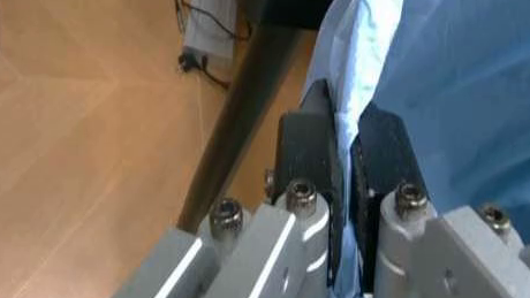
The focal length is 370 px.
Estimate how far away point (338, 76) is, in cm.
11.8
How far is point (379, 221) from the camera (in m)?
0.095
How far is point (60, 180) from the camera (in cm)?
80.5
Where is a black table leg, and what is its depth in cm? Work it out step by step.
Pixel: (254, 86)
Edge pixels: (218, 119), (251, 134)
Size in pixels = √((251 − 218)² + (134 − 119)²) = 36 px
Actual size ≈ 4.1 cm
Distance = focal length × actual size ÷ size in pixels = 370 × 4.1 ÷ 36 = 42.1 cm
